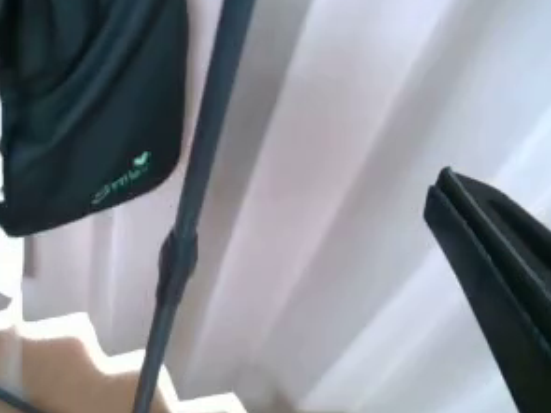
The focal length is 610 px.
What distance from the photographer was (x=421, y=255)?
0.81 meters

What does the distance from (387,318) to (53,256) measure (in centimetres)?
61.9

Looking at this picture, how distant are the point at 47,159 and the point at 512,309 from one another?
21.26 inches

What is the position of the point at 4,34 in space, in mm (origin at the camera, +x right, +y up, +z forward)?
(-216, 139, 456)

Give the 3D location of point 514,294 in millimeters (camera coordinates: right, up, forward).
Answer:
(45, -17, 126)

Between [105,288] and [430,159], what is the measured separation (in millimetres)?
634

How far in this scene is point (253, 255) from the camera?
90.7cm

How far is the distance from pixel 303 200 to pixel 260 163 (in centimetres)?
10.3

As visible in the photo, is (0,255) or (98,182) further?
(0,255)

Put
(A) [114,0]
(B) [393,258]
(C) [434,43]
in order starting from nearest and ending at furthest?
(A) [114,0]
(C) [434,43]
(B) [393,258]

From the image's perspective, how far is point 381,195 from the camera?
0.79 meters

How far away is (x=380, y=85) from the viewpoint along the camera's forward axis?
699mm

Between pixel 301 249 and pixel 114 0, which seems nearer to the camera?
pixel 114 0

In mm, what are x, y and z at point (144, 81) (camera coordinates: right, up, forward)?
(-135, 130, 610)

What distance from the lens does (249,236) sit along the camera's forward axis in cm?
86.7

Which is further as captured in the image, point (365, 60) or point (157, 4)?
point (365, 60)

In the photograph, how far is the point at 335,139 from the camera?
2.488 ft

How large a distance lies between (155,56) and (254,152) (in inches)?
7.93

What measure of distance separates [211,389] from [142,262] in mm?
370

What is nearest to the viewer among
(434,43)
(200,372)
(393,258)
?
(434,43)

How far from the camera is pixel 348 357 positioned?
1.01 m

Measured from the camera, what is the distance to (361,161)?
2.590ft

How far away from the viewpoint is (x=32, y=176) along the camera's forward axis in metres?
0.59
